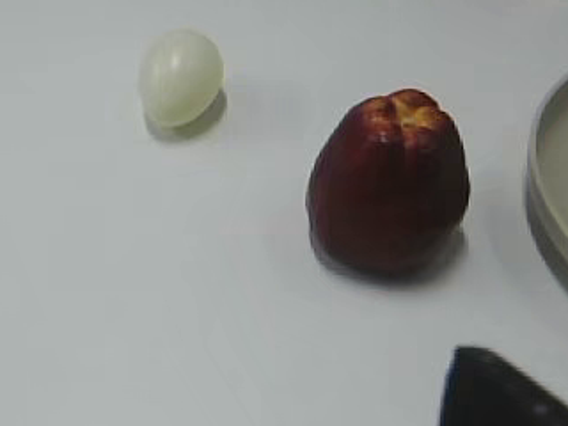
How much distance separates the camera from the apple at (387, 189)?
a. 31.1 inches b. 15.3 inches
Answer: b
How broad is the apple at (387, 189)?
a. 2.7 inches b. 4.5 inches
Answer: a
